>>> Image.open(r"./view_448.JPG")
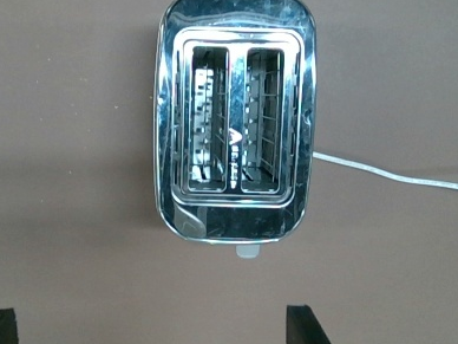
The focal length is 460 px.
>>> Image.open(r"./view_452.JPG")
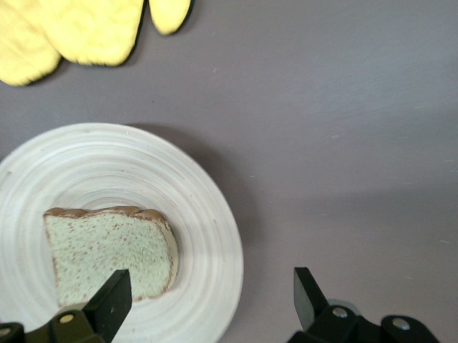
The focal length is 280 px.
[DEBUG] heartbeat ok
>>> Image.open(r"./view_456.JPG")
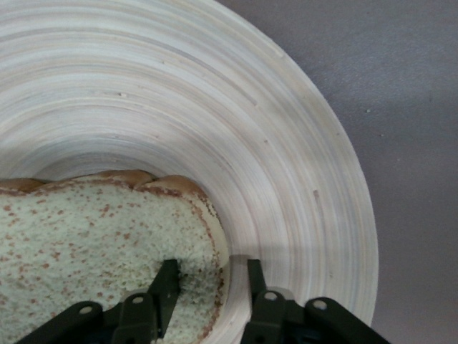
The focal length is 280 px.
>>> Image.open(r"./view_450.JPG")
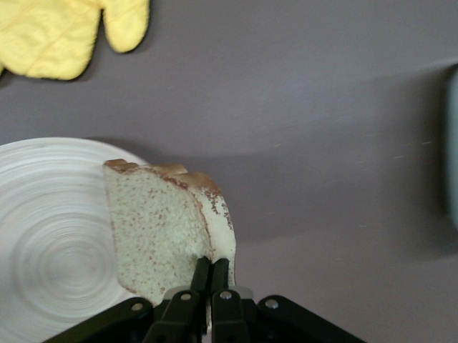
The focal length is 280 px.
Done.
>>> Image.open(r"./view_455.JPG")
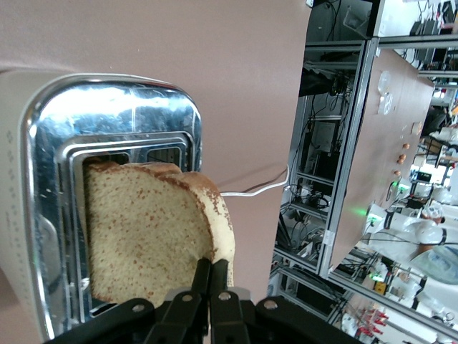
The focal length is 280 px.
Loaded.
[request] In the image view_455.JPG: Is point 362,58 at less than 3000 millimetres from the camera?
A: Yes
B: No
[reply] A
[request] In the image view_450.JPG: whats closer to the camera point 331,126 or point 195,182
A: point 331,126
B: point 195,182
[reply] B
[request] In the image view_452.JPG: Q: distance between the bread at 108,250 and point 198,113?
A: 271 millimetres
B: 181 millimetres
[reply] B
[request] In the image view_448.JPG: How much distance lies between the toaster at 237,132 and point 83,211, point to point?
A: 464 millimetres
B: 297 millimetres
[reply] B
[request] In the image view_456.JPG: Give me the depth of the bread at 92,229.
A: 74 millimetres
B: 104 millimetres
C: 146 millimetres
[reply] C
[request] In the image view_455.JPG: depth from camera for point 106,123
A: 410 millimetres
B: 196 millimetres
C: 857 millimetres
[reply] B
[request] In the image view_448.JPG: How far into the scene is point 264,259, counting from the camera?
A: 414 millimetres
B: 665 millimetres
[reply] B
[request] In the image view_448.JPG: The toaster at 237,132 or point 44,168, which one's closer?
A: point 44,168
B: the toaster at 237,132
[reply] B
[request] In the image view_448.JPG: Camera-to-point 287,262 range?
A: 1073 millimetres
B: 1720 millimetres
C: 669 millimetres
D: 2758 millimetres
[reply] C
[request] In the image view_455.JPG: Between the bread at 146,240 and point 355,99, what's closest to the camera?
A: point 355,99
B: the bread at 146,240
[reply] B
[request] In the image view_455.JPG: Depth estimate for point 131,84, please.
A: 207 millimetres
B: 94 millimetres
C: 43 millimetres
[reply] A
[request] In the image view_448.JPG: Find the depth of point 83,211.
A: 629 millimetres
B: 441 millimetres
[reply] A
